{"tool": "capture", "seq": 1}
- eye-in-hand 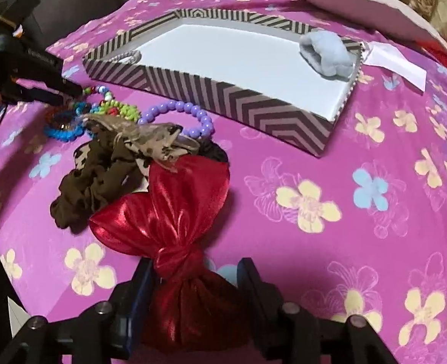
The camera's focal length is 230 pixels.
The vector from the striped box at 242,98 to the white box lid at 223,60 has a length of thirteen centimetres.
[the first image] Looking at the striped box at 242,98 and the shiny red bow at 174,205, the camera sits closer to the shiny red bow.
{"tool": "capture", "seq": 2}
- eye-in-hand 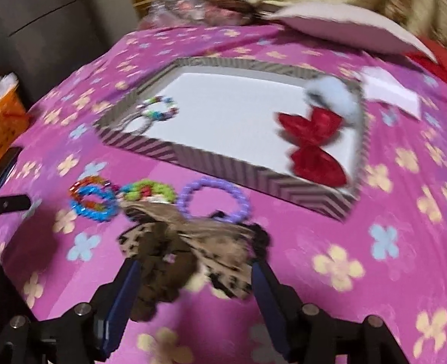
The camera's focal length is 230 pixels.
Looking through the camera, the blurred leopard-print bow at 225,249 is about fifteen centimetres away.
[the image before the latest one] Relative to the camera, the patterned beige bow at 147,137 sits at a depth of fourteen centimetres.
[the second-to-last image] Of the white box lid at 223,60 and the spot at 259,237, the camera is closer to the spot at 259,237.
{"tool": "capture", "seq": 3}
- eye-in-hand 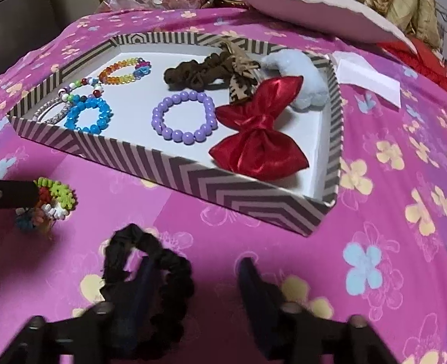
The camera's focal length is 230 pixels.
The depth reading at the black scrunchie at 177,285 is eleven centimetres.
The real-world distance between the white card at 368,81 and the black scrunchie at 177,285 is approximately thirty-five centimetres.
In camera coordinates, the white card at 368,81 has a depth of twenty-seven centimetres.
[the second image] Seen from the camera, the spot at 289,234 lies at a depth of nineteen centimetres.
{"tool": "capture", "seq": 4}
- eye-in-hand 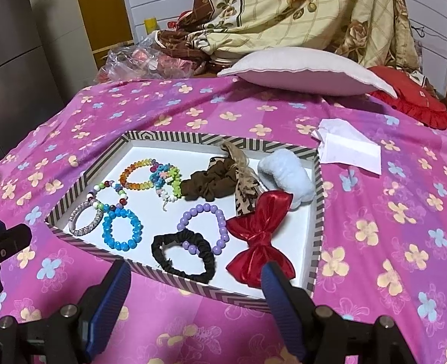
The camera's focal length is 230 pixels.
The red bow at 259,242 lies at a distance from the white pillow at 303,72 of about forty-one centimetres.
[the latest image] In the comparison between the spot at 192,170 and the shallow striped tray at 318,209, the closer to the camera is the shallow striped tray at 318,209.
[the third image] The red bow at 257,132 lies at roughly seventeen centimetres from the camera.
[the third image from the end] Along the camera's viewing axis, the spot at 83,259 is nineteen centimetres out.
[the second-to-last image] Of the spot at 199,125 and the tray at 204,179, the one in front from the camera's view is the tray at 204,179.
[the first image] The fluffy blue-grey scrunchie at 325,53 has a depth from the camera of twenty-two centimetres.
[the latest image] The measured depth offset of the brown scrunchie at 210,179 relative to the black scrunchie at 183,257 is six centimetres.
